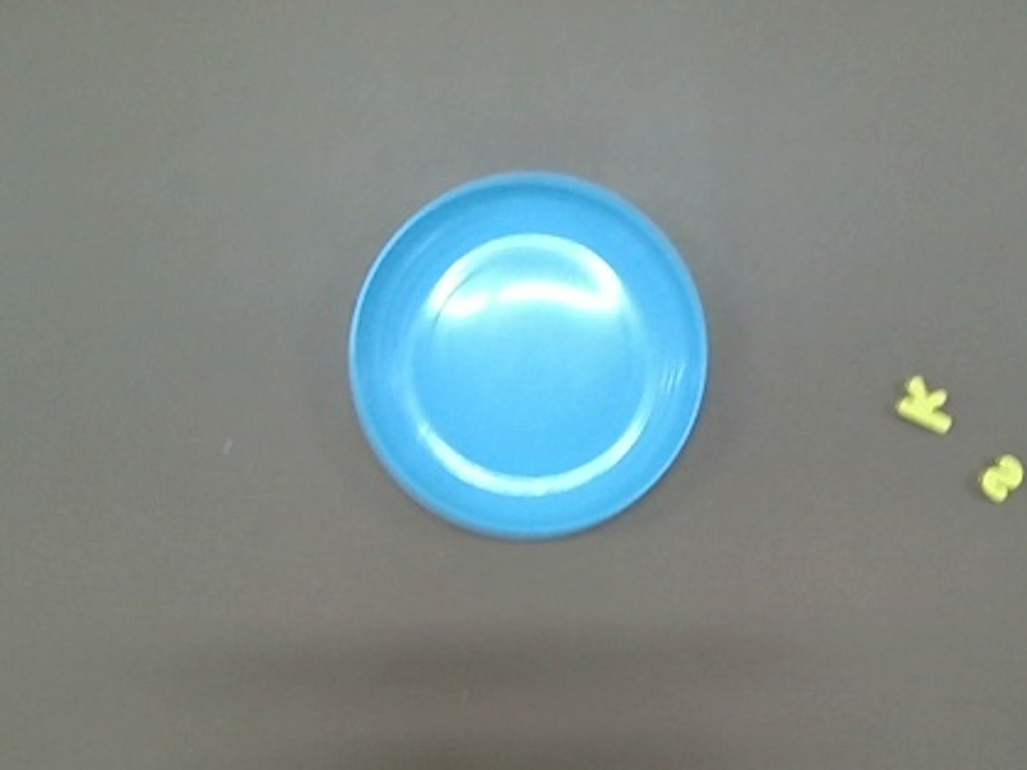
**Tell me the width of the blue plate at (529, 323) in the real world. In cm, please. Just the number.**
19.7

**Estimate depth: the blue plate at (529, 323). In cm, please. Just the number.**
53.9

